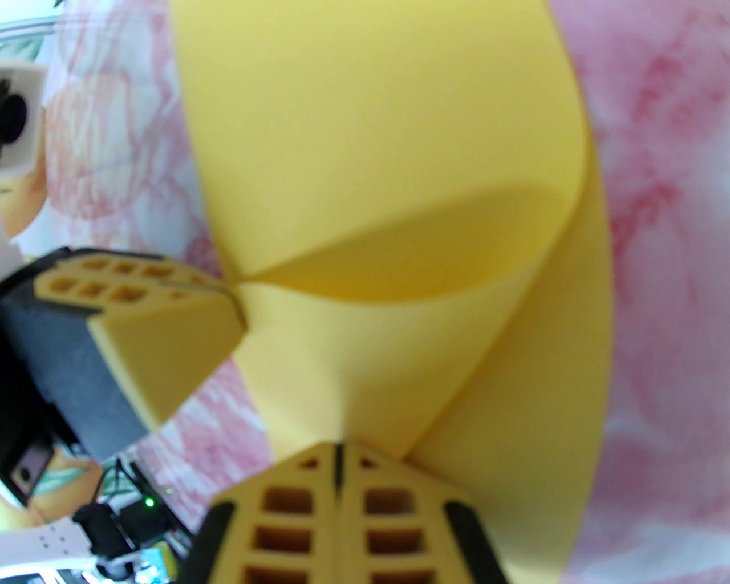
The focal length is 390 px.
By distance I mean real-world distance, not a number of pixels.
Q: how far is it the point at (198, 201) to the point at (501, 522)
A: Approximately 0.122 metres.
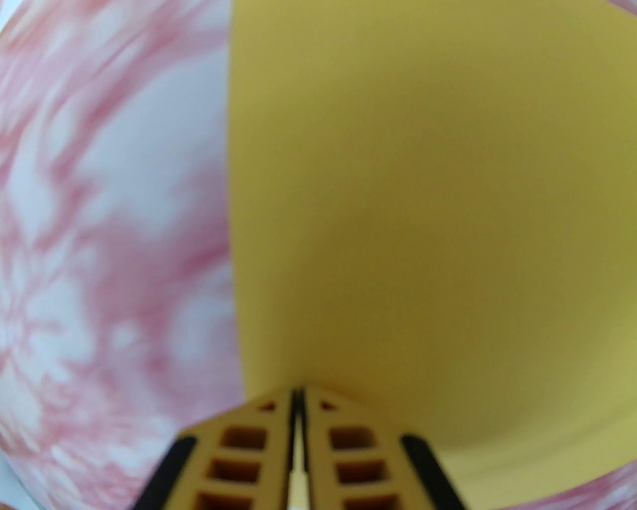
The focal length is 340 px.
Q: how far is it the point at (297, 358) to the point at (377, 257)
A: Approximately 0.037 metres.
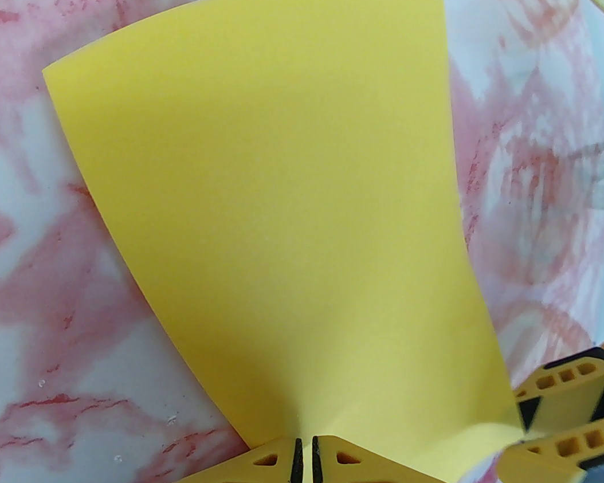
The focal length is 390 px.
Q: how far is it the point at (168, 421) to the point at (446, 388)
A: Approximately 0.111 metres.
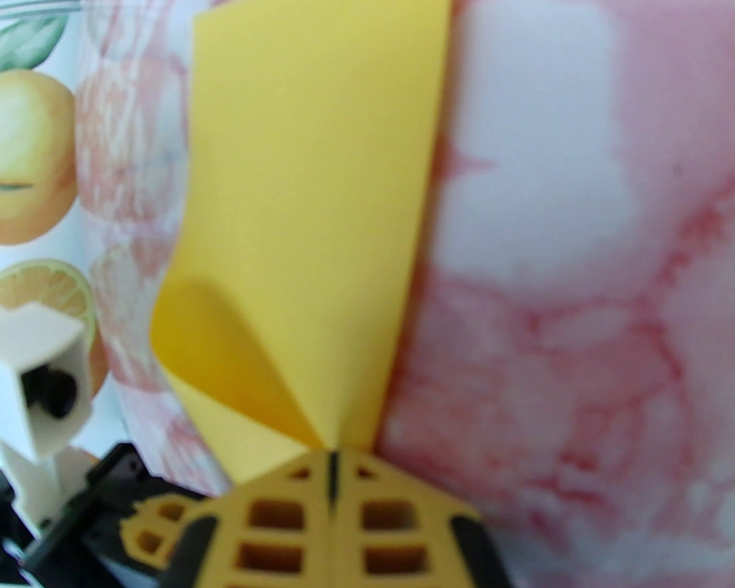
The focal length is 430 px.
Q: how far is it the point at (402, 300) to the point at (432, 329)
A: Approximately 0.007 metres.
